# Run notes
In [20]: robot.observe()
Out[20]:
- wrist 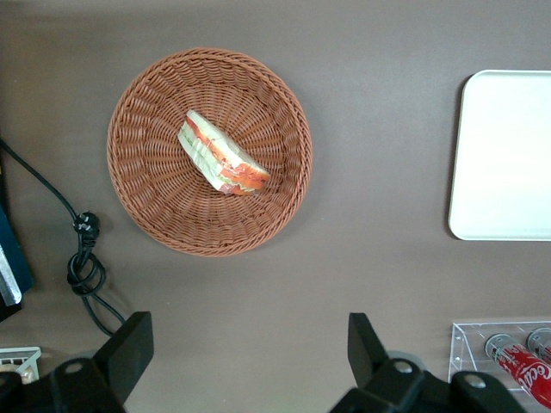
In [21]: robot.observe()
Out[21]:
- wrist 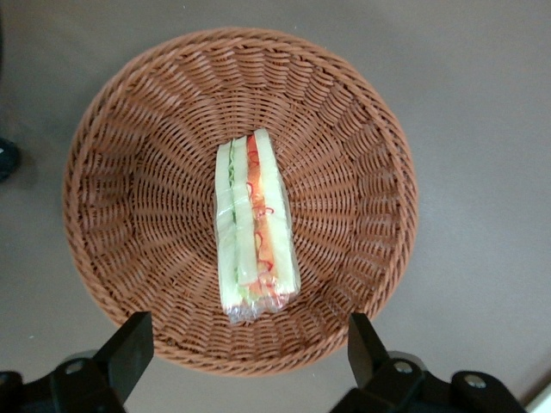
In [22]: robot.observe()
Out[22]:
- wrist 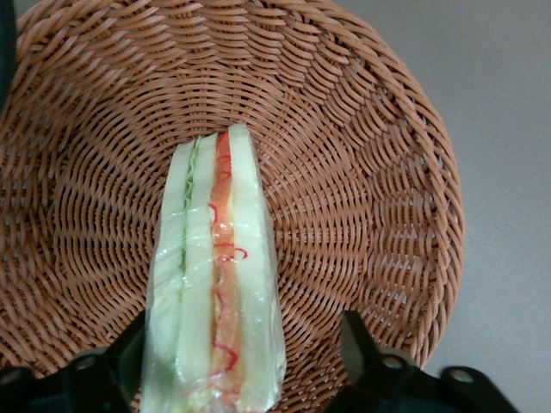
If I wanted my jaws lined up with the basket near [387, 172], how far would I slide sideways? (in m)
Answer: right: 0.080
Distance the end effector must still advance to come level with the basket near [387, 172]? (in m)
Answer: 0.054
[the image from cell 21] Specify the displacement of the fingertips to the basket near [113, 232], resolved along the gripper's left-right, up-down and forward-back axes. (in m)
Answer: left: 0.137, then up: 0.009, then forward: 0.144
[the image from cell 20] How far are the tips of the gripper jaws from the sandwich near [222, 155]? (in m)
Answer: 0.283
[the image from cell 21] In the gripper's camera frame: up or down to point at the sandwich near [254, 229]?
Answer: up
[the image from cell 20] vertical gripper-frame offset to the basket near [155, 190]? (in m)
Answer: up: 0.024
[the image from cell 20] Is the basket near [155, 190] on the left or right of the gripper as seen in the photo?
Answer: left
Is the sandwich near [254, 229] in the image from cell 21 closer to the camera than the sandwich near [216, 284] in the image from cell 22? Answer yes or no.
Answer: no
